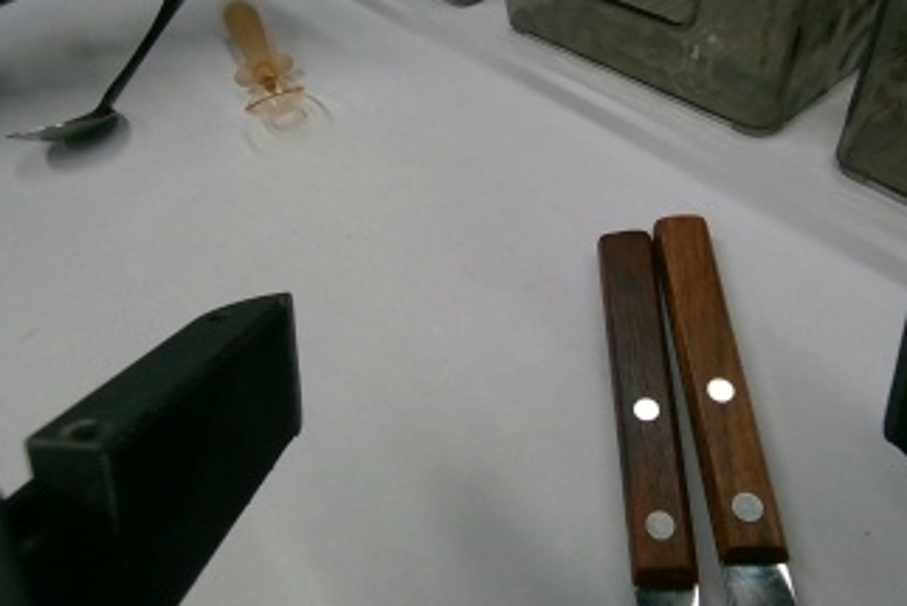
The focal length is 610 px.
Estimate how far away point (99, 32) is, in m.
0.364
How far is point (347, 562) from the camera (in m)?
0.135
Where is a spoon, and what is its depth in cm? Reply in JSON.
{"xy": [99, 119], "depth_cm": 27.4}
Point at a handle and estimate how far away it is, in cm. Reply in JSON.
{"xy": [742, 505], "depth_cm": 12.3}
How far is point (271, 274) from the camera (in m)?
0.202
